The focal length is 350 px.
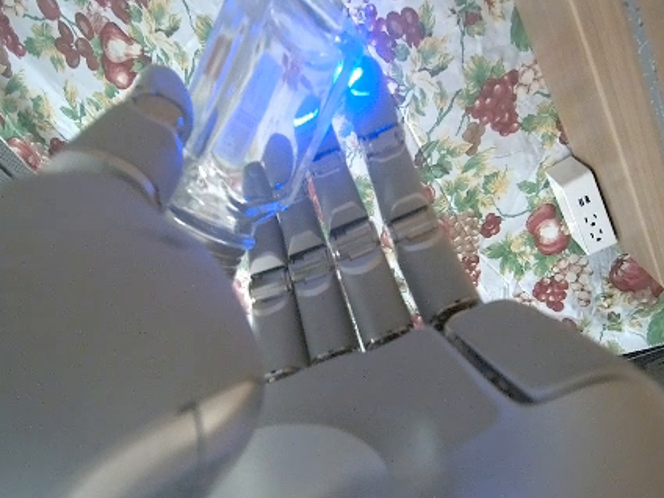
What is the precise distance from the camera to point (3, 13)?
1.955ft

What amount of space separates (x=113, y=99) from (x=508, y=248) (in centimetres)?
76.2

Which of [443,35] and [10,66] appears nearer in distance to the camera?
[443,35]

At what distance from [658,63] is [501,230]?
38.6 centimetres

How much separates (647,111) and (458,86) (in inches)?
10.59

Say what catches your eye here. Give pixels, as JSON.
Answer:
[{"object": "see-through salt shaker", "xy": [262, 90]}]

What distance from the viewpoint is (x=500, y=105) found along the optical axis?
0.572m

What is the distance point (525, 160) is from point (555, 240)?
157mm

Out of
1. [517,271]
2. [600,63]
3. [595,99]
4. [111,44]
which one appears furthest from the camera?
[517,271]

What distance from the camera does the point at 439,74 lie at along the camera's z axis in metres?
0.557

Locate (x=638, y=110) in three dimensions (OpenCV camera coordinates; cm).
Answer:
(29.6, -12.2, 35.4)

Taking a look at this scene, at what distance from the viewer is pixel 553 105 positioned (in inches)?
22.43

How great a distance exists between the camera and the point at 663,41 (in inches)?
10.94

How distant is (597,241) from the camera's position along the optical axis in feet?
1.964

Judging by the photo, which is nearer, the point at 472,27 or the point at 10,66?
the point at 472,27

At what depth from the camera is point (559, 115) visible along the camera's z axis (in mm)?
561

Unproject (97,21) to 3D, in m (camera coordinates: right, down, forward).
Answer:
(-0.379, -0.337, 0.578)

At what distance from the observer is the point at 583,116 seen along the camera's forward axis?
48.6 centimetres
